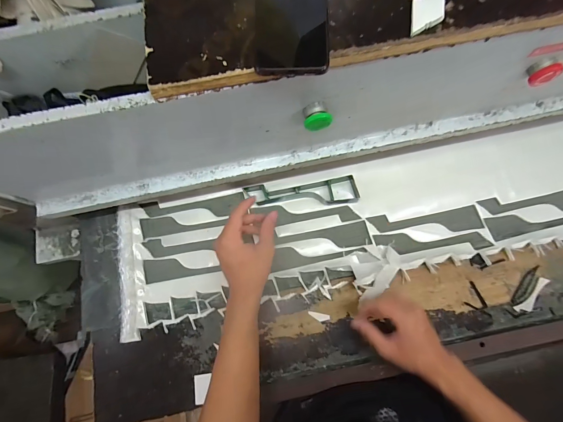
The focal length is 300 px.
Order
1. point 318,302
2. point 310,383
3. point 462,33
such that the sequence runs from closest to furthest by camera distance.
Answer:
point 462,33, point 310,383, point 318,302

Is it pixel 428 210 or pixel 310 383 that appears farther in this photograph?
pixel 428 210

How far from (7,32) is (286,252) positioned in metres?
0.505

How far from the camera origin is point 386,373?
485 mm

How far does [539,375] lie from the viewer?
1.297 m

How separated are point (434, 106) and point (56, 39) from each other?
1.929ft

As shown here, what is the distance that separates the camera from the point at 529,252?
0.535 m

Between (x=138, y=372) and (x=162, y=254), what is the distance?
222mm

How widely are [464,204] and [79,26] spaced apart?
68.3cm

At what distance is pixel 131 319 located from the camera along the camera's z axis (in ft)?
1.819

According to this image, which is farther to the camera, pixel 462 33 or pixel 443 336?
pixel 443 336

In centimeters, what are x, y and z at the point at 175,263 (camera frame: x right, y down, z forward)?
(-20.2, 10.0, 58.2)

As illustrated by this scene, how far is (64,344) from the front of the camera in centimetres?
156.4

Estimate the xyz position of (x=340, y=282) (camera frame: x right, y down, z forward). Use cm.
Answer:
(11.2, 13.4, 55.1)

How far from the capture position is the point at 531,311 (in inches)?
20.18

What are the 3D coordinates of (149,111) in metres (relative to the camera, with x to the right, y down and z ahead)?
(-0.247, -0.187, 0.564)

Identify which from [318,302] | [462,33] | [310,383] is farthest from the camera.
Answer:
[318,302]

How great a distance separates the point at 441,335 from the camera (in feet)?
1.726

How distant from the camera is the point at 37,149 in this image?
0.465 metres

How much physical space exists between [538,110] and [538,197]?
16.7 cm

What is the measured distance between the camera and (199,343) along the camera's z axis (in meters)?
0.571

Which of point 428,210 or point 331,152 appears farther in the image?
point 428,210

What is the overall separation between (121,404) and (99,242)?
304 mm
